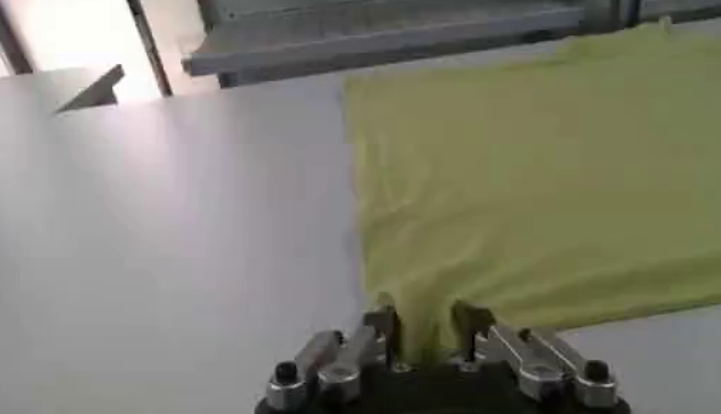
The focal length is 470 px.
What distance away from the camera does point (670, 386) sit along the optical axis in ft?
0.597

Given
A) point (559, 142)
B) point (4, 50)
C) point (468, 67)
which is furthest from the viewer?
point (4, 50)

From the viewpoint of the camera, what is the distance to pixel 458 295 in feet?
0.788

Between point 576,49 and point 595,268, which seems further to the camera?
point 576,49

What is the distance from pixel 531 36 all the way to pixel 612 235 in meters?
1.213

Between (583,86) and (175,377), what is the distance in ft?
1.442

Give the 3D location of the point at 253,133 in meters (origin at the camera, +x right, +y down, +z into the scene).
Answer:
(-0.102, -0.072, 0.467)

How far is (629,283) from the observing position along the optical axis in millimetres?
230

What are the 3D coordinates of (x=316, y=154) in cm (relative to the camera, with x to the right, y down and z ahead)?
(-3.7, -4.5, 40.8)

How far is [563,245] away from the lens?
0.263 metres

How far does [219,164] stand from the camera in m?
0.417

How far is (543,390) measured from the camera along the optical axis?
13.0 cm

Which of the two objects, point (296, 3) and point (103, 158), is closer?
point (103, 158)

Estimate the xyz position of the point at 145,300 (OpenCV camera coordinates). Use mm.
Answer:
(-121, 53, 276)

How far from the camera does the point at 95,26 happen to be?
5.156ft

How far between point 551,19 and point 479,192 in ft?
2.971

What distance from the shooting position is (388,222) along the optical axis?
30.6cm

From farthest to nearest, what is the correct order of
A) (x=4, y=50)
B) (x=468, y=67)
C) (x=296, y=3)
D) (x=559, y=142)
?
1. (x=4, y=50)
2. (x=296, y=3)
3. (x=468, y=67)
4. (x=559, y=142)

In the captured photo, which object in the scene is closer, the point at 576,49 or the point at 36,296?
the point at 36,296

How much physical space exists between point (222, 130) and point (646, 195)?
1.259 ft

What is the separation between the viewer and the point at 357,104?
0.492 meters

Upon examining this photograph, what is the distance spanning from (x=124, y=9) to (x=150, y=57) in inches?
30.67

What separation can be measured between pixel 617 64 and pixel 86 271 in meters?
0.534
